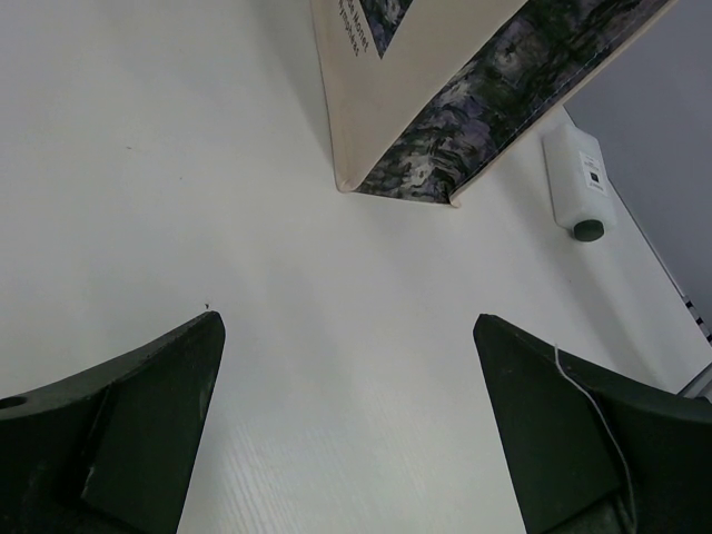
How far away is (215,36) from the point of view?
1.466 feet

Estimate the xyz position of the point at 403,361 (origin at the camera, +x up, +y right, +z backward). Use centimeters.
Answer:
(-8.0, 4.1, -38.7)

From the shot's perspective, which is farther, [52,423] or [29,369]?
[29,369]

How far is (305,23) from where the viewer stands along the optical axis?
1.713ft

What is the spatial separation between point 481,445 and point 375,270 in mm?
185

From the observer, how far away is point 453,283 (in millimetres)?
454

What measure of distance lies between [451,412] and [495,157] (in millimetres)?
248

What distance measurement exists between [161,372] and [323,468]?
0.25m

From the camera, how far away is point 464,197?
520mm

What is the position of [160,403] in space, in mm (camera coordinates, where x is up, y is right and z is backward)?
(-31, -47, -102)

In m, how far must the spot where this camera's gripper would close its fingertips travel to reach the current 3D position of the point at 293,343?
0.21

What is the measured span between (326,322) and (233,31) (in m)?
0.33

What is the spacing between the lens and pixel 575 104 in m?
0.81

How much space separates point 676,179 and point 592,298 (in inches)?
13.19

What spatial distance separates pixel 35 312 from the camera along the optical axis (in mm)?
277

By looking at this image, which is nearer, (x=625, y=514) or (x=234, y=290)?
(x=625, y=514)

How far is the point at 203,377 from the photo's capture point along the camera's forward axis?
0.424ft

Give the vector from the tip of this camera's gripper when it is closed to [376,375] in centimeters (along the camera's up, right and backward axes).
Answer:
(-7.0, 1.8, -22.0)

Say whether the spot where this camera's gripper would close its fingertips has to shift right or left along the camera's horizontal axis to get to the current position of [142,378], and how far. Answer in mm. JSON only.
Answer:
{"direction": "left", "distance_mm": 45}

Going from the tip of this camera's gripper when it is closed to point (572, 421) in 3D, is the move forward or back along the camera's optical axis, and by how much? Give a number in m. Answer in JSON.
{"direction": "back", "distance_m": 0.063}

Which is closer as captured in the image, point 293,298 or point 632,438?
point 632,438

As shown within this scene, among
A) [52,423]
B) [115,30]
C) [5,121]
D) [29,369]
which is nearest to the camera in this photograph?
[52,423]

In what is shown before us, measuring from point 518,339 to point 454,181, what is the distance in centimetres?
38.8

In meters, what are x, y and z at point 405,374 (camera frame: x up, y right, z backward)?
(-0.091, 0.042, -0.383)

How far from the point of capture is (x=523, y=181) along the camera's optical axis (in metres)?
0.59

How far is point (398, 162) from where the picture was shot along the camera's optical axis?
0.45 meters

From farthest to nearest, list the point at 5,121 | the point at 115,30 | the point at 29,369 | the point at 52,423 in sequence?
the point at 115,30 > the point at 5,121 > the point at 29,369 > the point at 52,423
